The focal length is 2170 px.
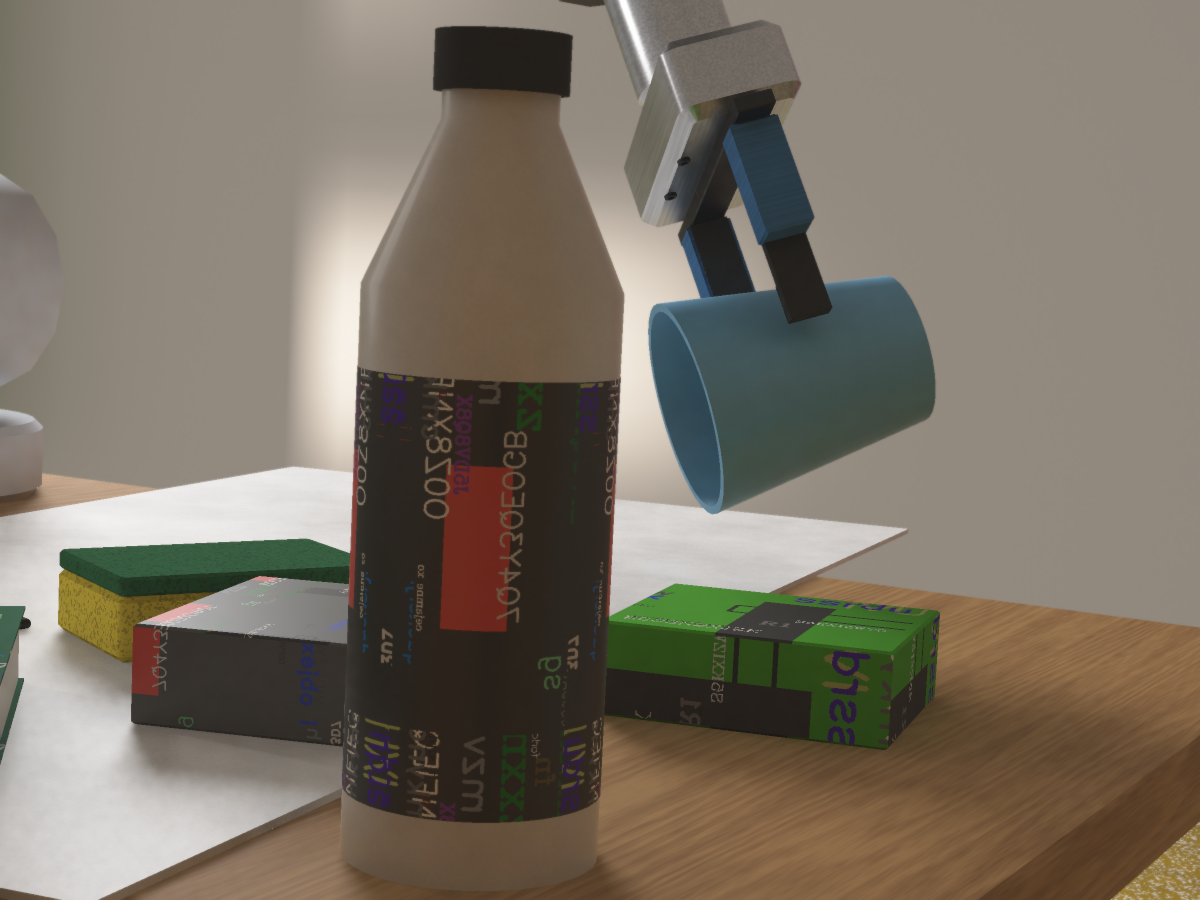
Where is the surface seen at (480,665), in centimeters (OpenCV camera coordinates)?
(-2.5, 4.5, 45.9)

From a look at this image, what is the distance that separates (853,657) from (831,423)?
7.25 inches

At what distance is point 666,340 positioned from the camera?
0.822m

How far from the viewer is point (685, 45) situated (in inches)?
30.51

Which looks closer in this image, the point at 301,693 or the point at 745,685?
the point at 301,693

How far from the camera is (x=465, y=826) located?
0.462 meters

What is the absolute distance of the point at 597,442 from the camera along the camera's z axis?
1.532 feet

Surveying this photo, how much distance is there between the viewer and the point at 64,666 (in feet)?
2.144

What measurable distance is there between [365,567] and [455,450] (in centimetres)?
3.6

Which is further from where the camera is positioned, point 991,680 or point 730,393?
point 730,393

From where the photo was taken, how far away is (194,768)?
1.786ft

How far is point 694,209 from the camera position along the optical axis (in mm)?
851

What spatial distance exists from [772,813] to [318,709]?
0.124 meters

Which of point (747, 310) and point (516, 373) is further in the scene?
point (747, 310)

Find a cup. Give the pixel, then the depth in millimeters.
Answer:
(785,383), 768 millimeters

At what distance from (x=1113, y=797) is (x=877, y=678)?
2.89 inches

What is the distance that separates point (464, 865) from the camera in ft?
1.520

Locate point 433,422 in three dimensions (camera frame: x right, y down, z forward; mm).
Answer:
(-35, -6, 455)
